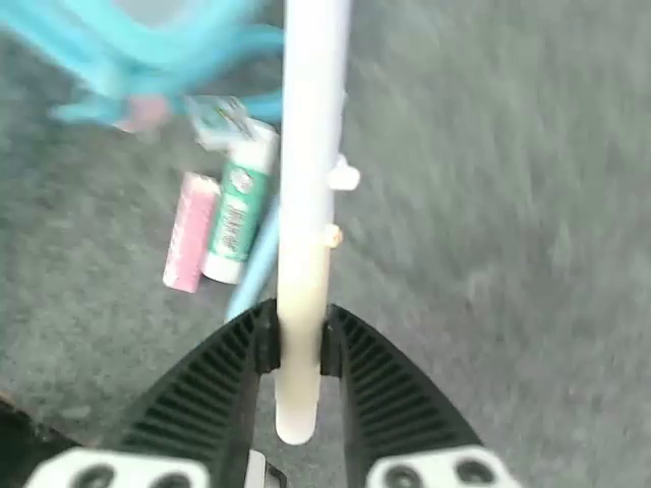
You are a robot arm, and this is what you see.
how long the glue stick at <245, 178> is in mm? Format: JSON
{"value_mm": 85}
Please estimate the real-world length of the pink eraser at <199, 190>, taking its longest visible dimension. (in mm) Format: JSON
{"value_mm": 59}
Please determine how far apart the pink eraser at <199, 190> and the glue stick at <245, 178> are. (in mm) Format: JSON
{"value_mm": 24}
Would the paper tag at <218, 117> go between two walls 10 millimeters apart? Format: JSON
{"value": false}
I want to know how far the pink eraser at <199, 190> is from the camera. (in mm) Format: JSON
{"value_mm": 229}
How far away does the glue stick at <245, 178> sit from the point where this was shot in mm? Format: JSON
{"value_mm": 229}
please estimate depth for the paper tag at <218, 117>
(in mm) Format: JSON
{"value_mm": 238}
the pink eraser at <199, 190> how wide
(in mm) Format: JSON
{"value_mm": 17}
